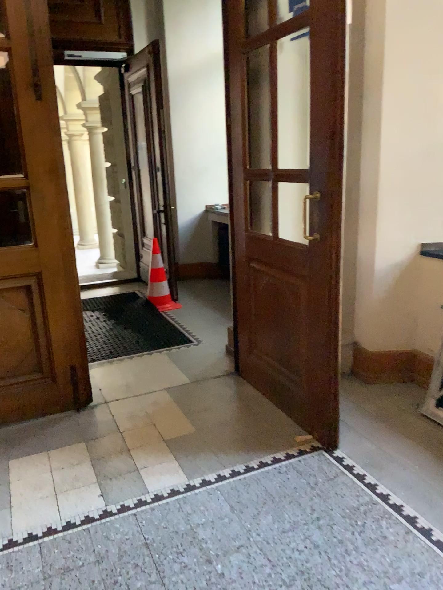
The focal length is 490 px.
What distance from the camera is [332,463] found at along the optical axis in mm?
2459

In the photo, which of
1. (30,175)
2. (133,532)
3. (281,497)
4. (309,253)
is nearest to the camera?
(133,532)

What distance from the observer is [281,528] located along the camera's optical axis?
2.05m

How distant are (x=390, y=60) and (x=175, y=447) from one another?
2494mm

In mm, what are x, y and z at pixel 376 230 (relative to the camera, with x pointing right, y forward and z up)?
(990, 3133, 370)

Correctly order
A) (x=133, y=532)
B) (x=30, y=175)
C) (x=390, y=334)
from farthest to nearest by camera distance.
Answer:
(x=390, y=334) → (x=30, y=175) → (x=133, y=532)

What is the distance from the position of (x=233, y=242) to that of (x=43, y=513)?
1.94 m

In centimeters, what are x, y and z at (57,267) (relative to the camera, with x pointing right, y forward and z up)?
(-95, 286, 12)

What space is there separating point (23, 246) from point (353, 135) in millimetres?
2046

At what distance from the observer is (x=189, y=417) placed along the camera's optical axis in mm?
2961

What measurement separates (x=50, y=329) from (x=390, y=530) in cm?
206

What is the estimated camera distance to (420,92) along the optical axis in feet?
9.42

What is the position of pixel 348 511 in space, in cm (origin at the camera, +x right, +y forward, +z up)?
(55, 212, -96)

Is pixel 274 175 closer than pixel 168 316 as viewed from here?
Yes

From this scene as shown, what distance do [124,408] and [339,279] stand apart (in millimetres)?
1638

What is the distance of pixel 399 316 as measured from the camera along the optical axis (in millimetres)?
3246

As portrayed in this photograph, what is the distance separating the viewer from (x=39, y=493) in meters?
2.32

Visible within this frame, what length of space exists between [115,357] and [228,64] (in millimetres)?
2293

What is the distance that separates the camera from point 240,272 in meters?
3.24

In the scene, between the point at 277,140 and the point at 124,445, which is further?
the point at 277,140

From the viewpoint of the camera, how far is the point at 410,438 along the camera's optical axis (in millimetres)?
2643

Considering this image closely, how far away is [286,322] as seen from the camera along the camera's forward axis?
2.84m

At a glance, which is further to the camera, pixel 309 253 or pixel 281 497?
pixel 309 253
